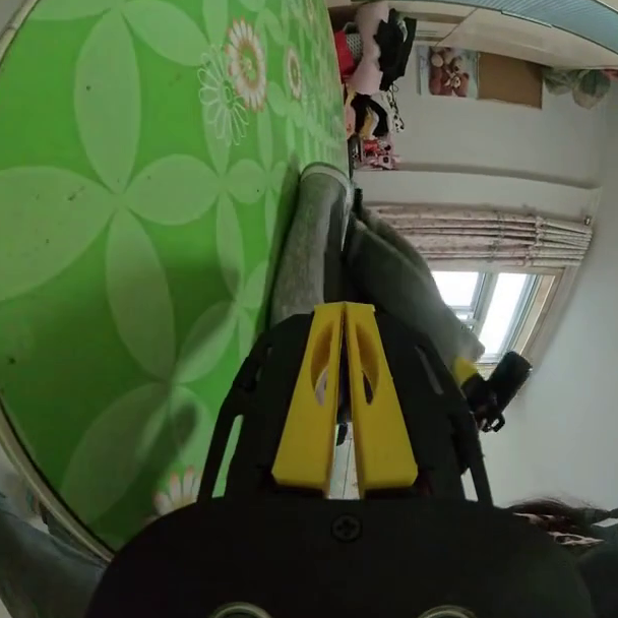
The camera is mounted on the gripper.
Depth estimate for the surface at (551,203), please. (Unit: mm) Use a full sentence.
The distance from the camera to the surface at (551,203) is 2182 mm.
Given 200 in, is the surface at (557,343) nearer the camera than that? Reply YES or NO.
YES.
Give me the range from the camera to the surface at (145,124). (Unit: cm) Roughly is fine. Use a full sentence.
From where the picture was taken, the surface at (145,124) is about 11 cm away.
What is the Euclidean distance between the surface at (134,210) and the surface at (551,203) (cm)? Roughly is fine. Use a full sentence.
distance from the surface at (134,210) to the surface at (551,203) is roughly 349 cm
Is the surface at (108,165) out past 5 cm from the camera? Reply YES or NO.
YES.
